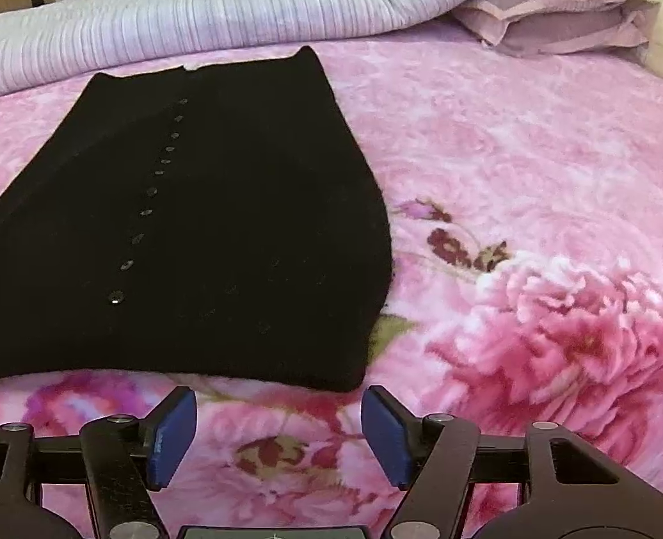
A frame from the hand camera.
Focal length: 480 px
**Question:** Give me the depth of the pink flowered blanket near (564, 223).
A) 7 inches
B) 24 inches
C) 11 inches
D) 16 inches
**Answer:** D) 16 inches

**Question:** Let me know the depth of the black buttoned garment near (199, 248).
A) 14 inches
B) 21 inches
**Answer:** A) 14 inches

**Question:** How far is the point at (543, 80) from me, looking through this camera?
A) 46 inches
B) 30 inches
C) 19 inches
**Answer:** B) 30 inches

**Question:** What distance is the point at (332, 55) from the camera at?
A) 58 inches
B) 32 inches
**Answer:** B) 32 inches

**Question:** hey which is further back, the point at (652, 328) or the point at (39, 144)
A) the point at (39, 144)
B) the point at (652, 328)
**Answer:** A) the point at (39, 144)

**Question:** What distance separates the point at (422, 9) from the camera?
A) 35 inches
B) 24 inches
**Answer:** A) 35 inches

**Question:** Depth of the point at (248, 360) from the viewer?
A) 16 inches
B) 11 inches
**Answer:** B) 11 inches

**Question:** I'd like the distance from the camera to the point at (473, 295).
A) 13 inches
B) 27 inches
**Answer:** A) 13 inches

